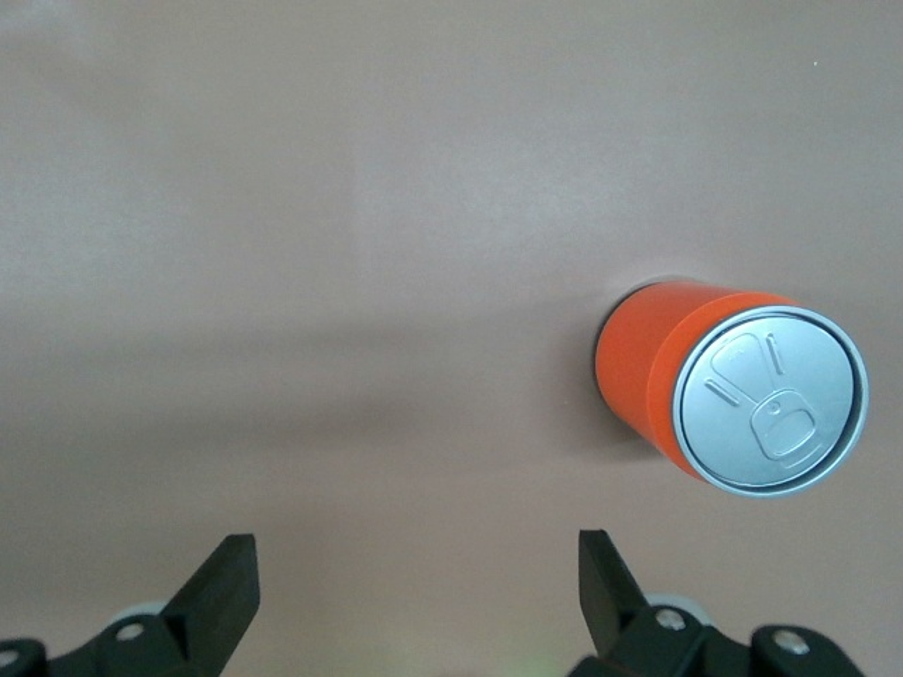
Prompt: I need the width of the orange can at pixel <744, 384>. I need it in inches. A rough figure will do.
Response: 6 in

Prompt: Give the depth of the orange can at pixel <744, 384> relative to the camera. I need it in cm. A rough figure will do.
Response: 44 cm

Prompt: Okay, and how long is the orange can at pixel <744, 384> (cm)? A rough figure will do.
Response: 25 cm

